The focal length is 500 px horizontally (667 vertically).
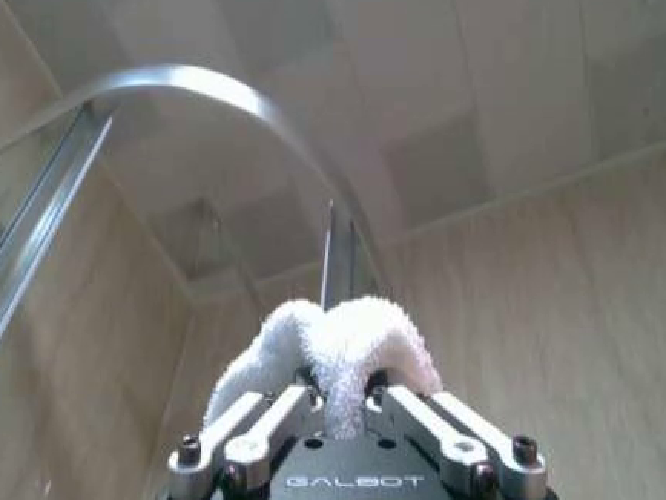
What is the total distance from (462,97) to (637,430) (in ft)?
2.500

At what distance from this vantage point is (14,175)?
123.4cm

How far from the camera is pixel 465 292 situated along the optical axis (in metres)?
1.518

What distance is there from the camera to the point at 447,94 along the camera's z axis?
1449mm

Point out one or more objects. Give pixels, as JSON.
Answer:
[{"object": "towel", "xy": [333, 336]}]

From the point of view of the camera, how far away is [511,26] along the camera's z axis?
133.9cm

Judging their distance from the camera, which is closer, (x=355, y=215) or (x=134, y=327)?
(x=355, y=215)

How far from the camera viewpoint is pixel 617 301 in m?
1.318

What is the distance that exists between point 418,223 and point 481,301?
314 mm

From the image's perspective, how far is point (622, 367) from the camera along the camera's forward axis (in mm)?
1227

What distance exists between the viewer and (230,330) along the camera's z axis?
1.777m

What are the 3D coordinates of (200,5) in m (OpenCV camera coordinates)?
(-0.370, -0.512, 1.352)

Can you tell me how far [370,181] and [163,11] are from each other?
73.1 cm

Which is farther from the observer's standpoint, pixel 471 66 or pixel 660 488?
pixel 471 66

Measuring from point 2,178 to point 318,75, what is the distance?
864 millimetres

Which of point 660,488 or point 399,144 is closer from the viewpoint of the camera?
point 660,488

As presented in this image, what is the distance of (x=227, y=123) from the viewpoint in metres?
1.509

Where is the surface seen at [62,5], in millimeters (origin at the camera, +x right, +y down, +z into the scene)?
(-780, -529, 1379)
